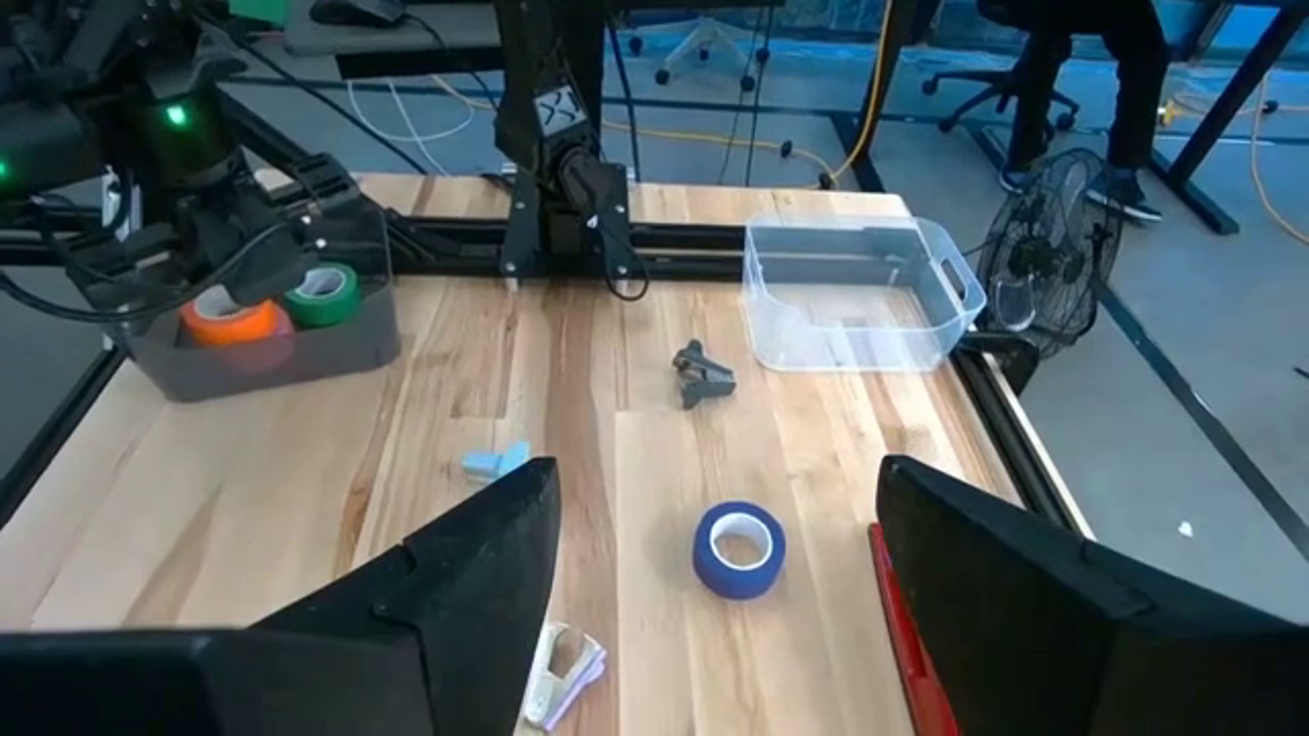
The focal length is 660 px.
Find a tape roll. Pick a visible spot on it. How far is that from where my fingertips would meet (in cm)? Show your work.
Where the fingertips would meet: pixel (728, 483), depth ≈ 10.9 cm
Tape roll: pixel (733, 520), depth ≈ 46.5 cm
Forward = object depth - fingertip depth = 46.5 - 10.9 = 35.6 cm
Right of the fingertips ≈ 3.8 cm
Down from the fingertips ≈ 8.6 cm
Distance = √(forward² + right² + down²) = √(35.6² + 3.8² + 8.6²) = 36.8 cm
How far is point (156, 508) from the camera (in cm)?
45.4
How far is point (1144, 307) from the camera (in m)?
2.27
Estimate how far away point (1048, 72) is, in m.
2.46
